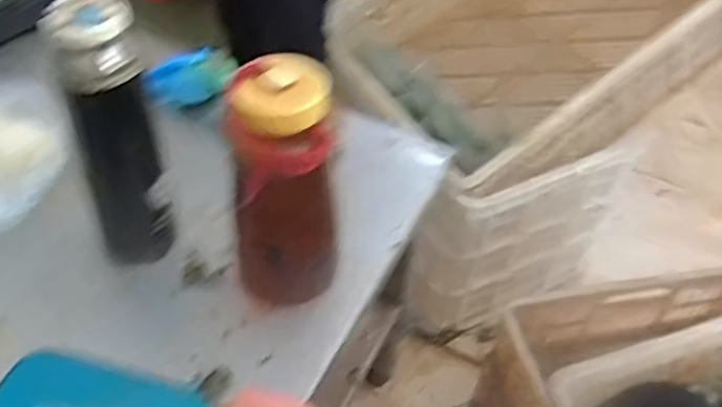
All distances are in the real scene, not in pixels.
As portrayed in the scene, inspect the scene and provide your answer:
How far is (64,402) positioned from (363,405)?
2.053 feet

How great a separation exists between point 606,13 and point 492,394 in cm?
65.7

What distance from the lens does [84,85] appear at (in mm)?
482

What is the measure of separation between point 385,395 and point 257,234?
565 mm

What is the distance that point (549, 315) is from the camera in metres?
0.928

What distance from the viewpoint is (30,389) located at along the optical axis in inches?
18.07

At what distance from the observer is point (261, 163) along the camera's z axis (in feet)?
1.568

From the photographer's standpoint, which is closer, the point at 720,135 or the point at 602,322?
the point at 602,322

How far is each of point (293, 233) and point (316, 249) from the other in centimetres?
2.6

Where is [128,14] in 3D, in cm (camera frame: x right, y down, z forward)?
(-15.9, -13.0, 48.0)

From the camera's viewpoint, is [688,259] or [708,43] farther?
[688,259]

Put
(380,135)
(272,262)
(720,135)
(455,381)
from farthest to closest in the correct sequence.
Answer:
(720,135)
(455,381)
(380,135)
(272,262)

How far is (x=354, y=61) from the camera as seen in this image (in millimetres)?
991

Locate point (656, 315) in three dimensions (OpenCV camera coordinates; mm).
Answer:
(406, 154, 949)

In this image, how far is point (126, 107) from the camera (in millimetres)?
515

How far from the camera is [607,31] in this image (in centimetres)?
116.2

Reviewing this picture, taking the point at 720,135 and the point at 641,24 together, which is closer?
the point at 641,24

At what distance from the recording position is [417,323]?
1.078 meters

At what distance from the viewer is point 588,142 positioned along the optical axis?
38.67 inches

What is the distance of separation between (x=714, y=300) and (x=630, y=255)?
0.315m

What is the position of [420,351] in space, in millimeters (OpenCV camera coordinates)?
(96, 240, 1127)

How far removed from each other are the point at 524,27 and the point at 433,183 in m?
0.639

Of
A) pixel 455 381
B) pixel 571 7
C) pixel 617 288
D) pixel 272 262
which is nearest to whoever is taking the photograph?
pixel 272 262
